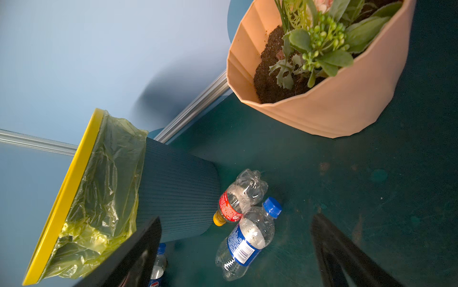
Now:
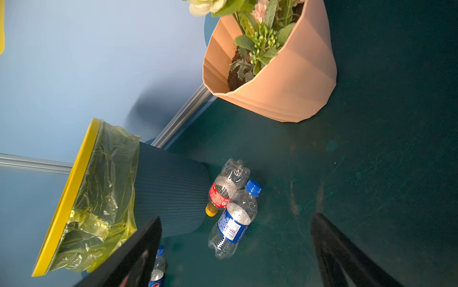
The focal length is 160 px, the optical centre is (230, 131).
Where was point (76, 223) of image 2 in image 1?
[70, 237]
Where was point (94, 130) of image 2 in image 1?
[96, 125]
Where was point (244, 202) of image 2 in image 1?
[259, 220]
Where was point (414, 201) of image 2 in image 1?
out of view
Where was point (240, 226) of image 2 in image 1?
[254, 250]
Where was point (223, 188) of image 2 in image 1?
[236, 201]
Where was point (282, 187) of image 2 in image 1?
[306, 212]
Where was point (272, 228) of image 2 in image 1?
[290, 257]
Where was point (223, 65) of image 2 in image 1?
[250, 60]
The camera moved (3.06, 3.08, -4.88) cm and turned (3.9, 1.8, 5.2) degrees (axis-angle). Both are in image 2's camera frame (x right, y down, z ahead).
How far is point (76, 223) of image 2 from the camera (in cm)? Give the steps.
Match in image 1: (70, 237)
Lens distortion: small, but non-square pixels can throw off triangulation
Estimated depth ≈ 24.3 cm
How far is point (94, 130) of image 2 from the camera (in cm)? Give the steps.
Match in image 1: (96, 125)
Lens distortion: small
Corrected for the turn = (96, 125) rotated by (-3.9, -1.8, -5.2) degrees = (87, 149)
Parallax in y = 149 - 130 = 19 px
Pixels from centre = 149 - 131 = 18 px
Depth = (focal length × move down - pixels from centre × move ahead) / parallax = (160 × 3.08 - 18 × (-4.88)) / 19 = (492.8 - (-87.84)) / 19 = 580.64 / 19 = 30.6 cm
